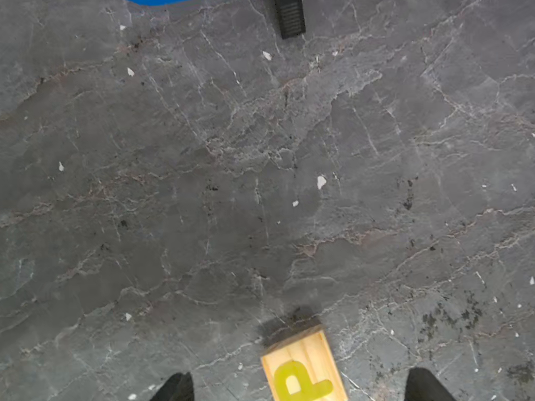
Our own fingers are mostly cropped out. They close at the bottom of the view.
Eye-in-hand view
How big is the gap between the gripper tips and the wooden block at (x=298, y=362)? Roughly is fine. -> Approximately 2 in
